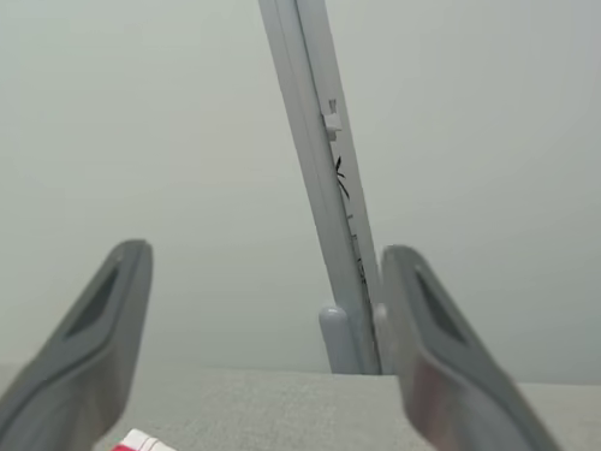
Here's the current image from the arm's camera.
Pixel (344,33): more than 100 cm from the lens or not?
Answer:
no
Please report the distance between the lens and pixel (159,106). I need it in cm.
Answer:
70.6
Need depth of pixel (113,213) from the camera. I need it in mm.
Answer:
805
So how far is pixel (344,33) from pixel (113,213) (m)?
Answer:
0.409
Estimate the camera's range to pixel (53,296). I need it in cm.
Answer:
92.9
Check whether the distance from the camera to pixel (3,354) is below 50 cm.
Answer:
no
